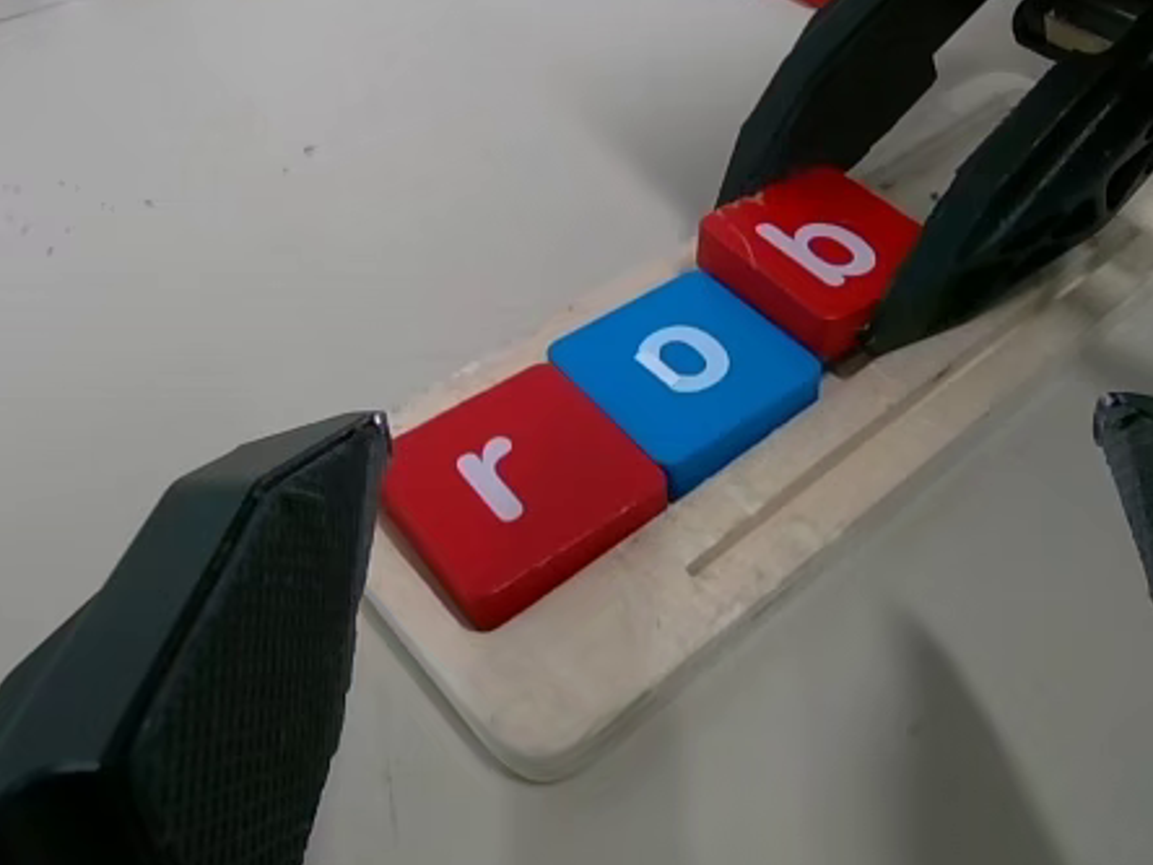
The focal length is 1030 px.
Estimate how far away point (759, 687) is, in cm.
12.6
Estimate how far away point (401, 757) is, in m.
0.120
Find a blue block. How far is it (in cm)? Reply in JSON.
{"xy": [684, 367], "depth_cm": 15.4}
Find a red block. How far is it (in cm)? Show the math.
Pixel: (515, 487)
Edges: (416, 555), (607, 419)
Size in pixels = √((607 − 416)² + (555 − 419)²) = 234 px
True size ≈ 3.3 cm
Distance from the camera = focal length × true size ÷ size in pixels = 1030 × 3.3 ÷ 234 = 14.5 cm
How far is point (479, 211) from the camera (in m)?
0.197
